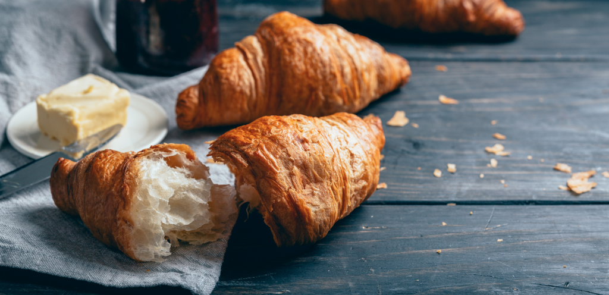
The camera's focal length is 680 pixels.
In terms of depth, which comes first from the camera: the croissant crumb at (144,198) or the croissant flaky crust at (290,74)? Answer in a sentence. It's the croissant crumb.
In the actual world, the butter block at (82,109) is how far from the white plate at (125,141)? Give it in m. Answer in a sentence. It comes to 0.032 metres.
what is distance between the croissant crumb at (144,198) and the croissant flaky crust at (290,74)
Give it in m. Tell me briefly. Estimated: 0.147 metres.
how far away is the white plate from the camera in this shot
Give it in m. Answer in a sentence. It's about 0.414 metres away.
